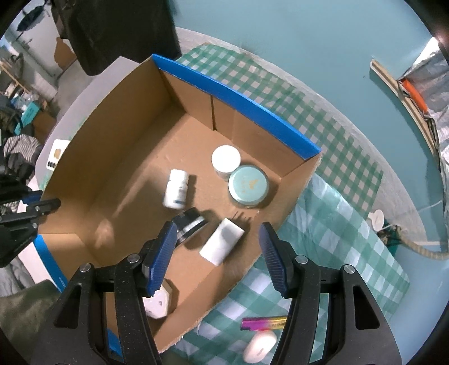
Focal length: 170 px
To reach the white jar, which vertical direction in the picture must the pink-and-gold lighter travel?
up
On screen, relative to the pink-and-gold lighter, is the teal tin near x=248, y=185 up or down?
up
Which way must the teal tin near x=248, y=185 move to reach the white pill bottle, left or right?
left
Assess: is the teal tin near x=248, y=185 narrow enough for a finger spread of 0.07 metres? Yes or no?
yes
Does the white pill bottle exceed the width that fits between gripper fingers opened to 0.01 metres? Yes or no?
yes
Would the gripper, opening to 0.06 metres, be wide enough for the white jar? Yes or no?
yes
